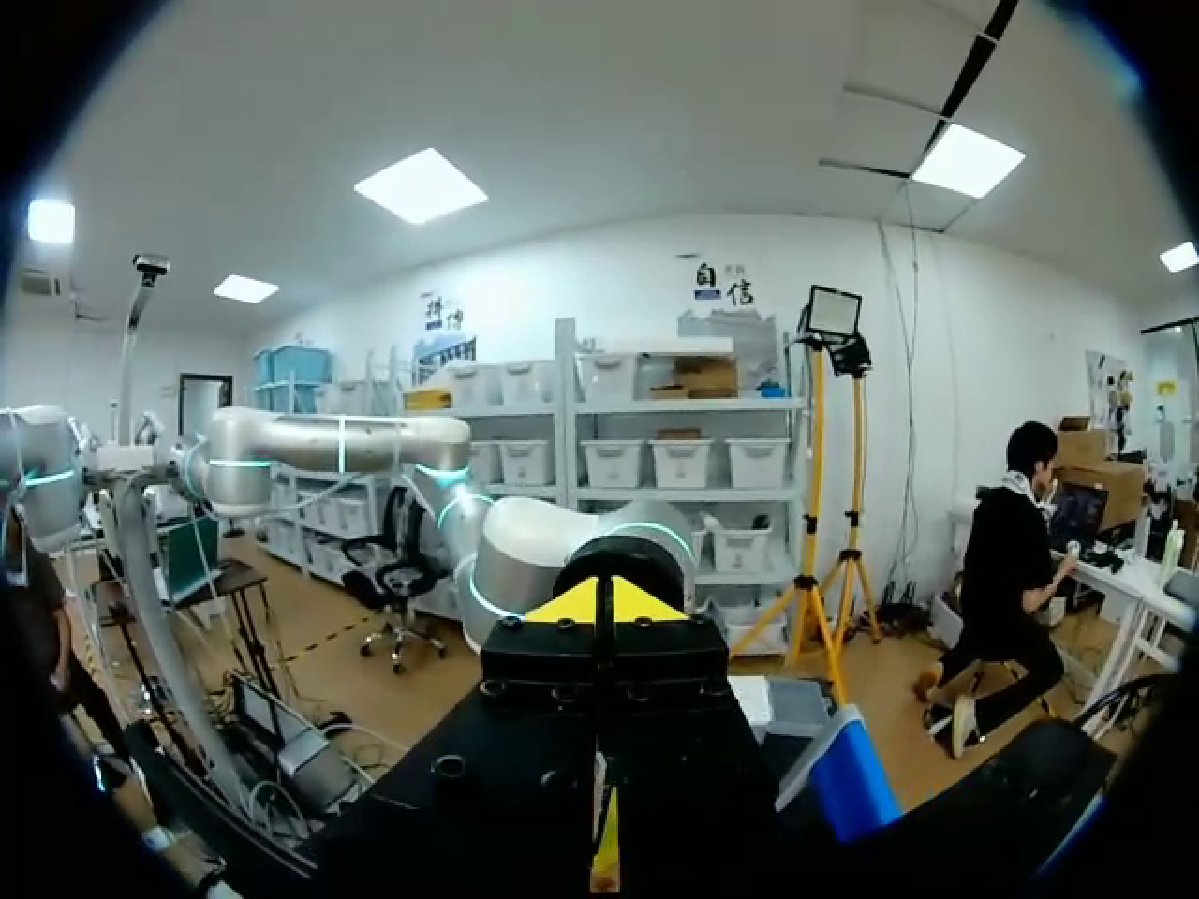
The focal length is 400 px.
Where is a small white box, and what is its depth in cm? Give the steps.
Pixel: (613, 459)
Edges: (587, 464), (639, 464)
Span in the image = 639 - 587 = 52 px
Physical span ≈ 25.0 cm
Distance = focal length × physical span / span in the image = 400 × 25.0 / 52 = 192.3 cm
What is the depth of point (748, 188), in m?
1.88
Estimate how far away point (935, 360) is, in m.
1.86
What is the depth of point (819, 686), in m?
0.53
